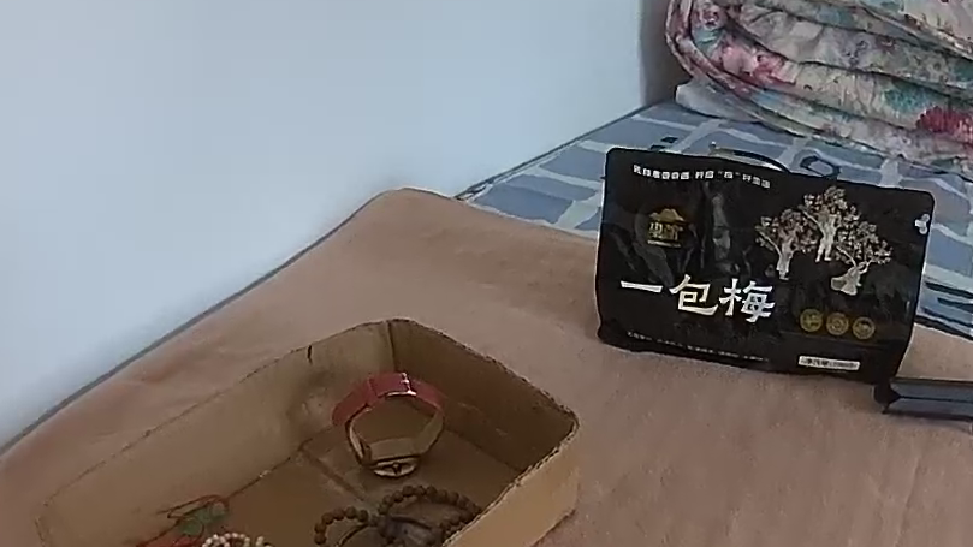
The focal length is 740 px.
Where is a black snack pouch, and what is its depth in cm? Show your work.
Location: (721, 259)
Endpoints: (599, 242), (918, 288)
Size in the image = sqrt((918 - 599)**2 + (288 - 242)**2) = 322 px
Actual size ~ 23.3 cm
Distance from the camera = focal length * actual size / size in the image = 740 * 23.3 / 322 = 53.5 cm
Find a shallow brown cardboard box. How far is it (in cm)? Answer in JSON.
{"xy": [266, 449], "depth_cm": 41.6}
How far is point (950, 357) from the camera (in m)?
0.56
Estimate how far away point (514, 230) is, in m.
0.70
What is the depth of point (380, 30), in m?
0.66
